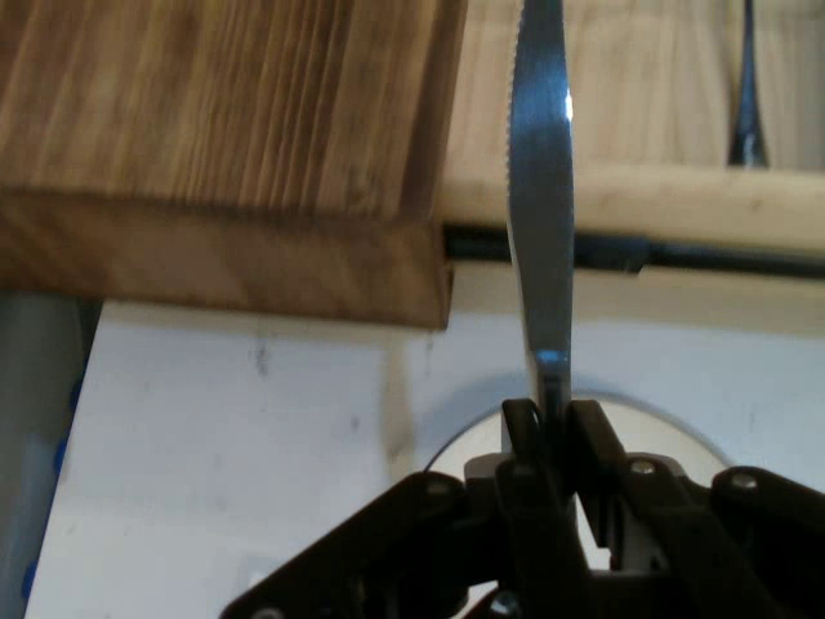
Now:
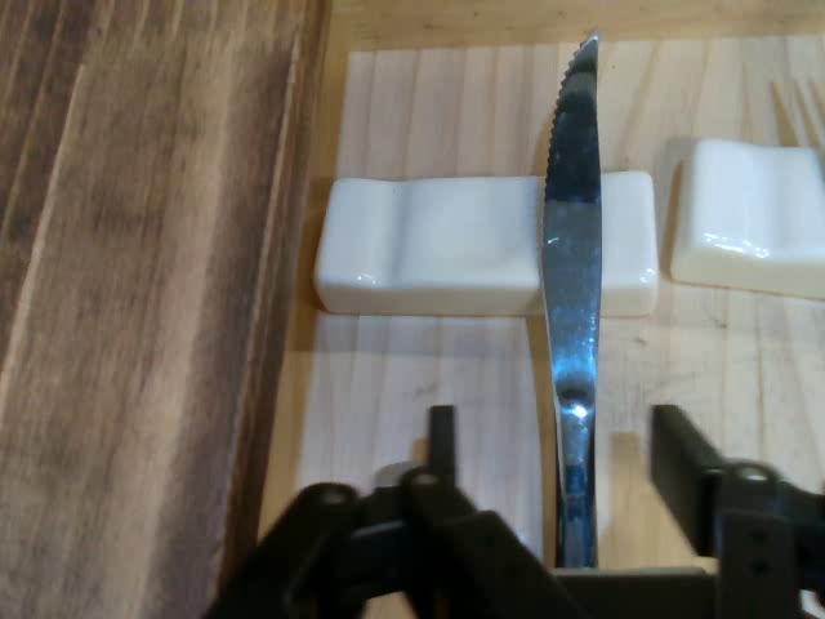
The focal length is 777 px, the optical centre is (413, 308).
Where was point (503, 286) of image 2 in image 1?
out of view
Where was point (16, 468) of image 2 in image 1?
out of view
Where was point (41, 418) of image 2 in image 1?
out of view
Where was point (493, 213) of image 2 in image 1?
out of view
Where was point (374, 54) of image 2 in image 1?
out of view
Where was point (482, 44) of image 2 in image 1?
out of view
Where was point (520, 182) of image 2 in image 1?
out of view
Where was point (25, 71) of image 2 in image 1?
out of view
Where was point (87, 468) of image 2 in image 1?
out of view
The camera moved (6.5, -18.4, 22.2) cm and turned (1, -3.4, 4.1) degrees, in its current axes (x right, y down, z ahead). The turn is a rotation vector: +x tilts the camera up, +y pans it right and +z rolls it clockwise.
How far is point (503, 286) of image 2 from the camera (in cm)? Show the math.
Match in image 1: out of view, so can't triangulate
Depth ≈ 23.7 cm
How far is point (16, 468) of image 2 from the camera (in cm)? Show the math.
Match in image 1: out of view, so can't triangulate
Depth ≈ 14.1 cm
